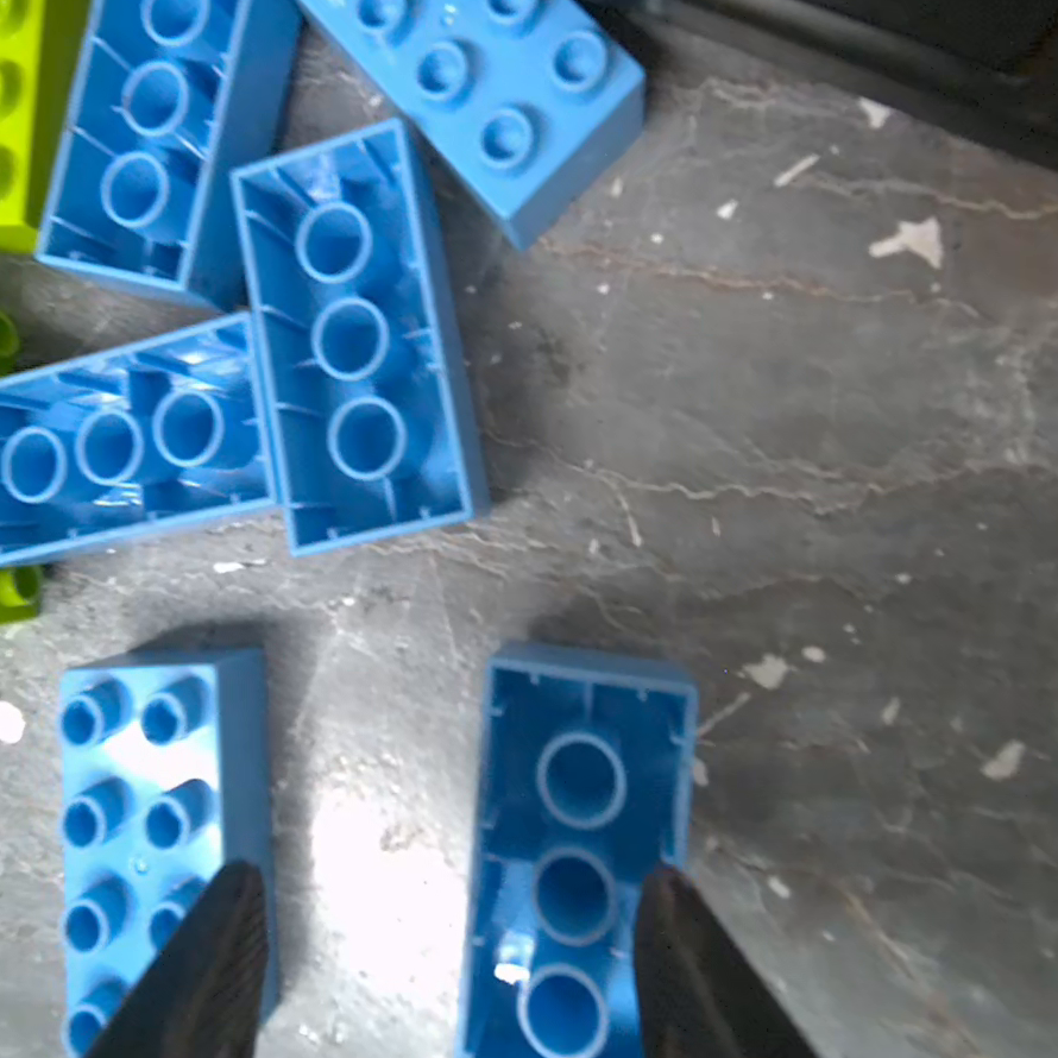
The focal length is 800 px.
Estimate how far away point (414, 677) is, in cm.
15.0
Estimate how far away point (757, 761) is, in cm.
13.6
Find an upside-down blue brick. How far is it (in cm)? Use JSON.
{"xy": [577, 881], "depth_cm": 11.8}
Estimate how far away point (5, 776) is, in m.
0.168
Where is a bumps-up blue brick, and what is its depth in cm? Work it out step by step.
Pixel: (152, 818)
Opposite edges: (63, 854), (271, 853)
Apparent span = √((271 − 63)² + (854 − 853)²) = 208 px
Actual span ≈ 3.5 cm
Depth = focal length × actual span / apparent span = 800 × 3.5 / 208 = 13.5 cm
